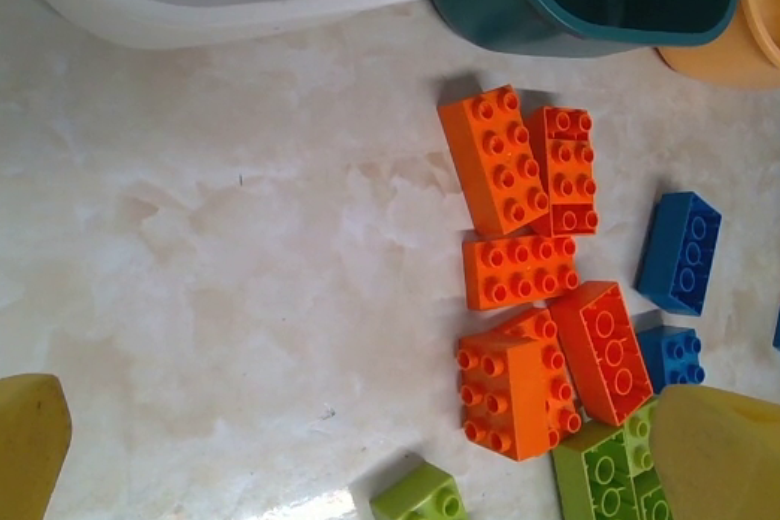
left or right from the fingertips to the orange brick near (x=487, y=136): right
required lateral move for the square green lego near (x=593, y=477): right
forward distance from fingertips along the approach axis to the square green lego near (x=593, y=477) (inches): 4.8
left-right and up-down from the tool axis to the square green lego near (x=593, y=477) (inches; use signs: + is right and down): (4.4, 6.7)
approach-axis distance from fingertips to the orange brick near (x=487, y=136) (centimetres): 17.8
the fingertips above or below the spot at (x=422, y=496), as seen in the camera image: above
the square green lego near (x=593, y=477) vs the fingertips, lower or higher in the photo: lower
